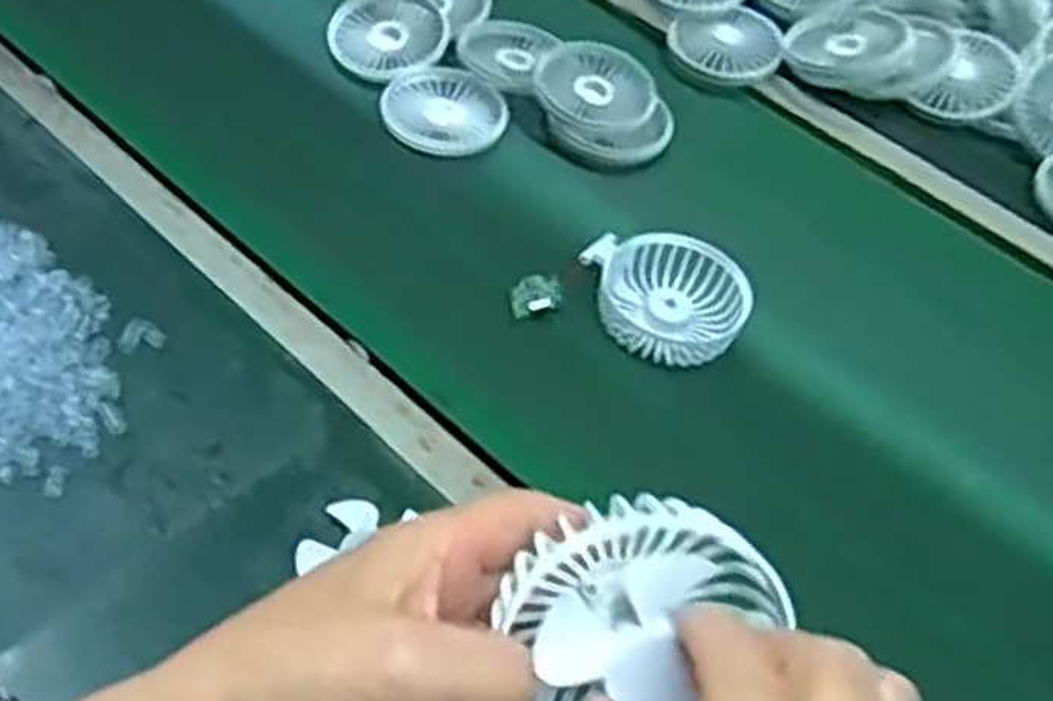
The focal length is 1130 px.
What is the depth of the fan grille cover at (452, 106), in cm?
85.4
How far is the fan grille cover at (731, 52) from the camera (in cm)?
90.4
